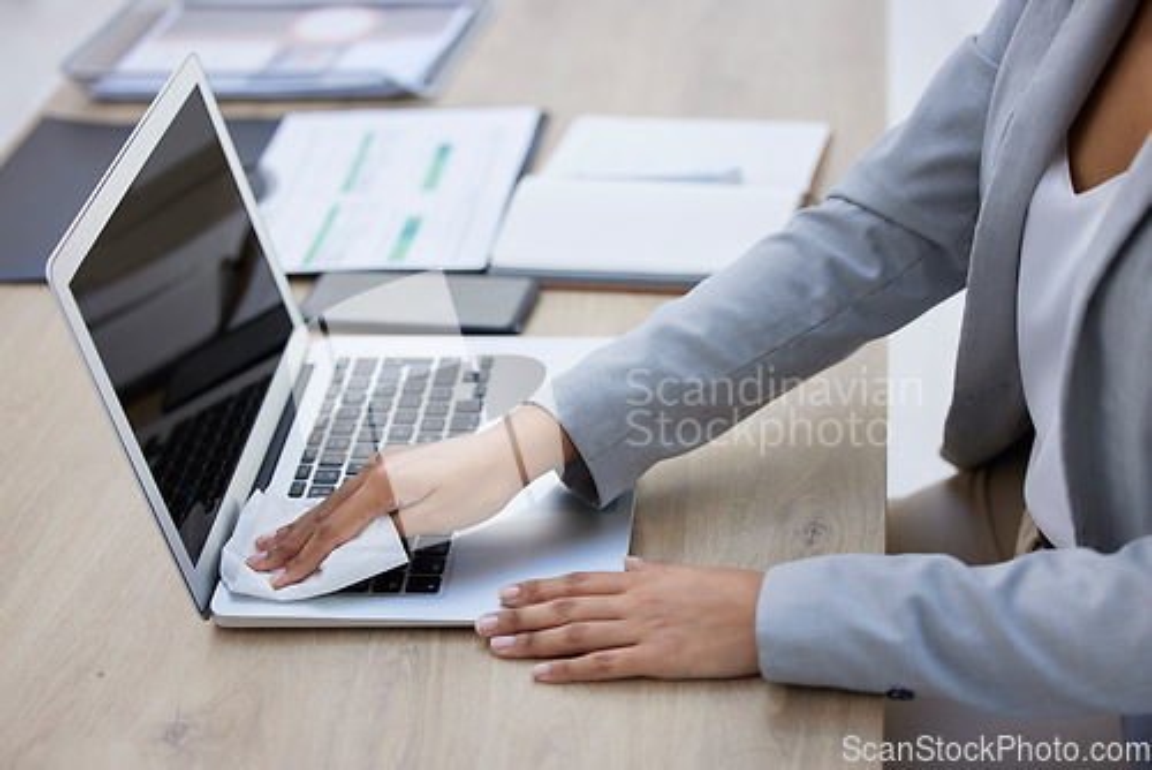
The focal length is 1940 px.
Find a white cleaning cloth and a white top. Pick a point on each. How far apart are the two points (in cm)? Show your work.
White cleaning cloth: at (332, 568), depth ≈ 115.7 cm
White top: at (1049, 323), depth ≈ 123.1 cm
Offset in the image plane ≈ 47.0 cm
Depth offset = 123.1 - 115.7 = 7.4 cm
Total distance = sqrt(offset in the image plane^2 + depth offset^2) = sqrt(47.0^2 + 7.4^2) = 47.6 cm
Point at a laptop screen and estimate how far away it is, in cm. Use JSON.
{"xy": [183, 319], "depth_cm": 122.0}
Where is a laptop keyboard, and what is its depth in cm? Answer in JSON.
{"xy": [390, 423], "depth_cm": 128.8}
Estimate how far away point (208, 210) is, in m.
1.262
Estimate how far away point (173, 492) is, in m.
1.146
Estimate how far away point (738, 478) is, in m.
1.255
